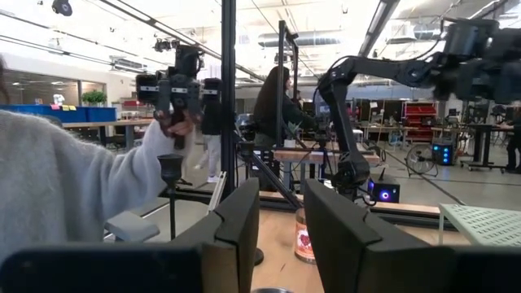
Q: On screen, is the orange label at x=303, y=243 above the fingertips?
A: no
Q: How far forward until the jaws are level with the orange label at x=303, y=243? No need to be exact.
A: around 32 centimeters
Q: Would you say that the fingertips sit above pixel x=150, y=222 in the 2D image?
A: yes
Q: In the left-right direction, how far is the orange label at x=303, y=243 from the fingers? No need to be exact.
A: right: 7 centimeters
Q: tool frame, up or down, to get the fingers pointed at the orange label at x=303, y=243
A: down
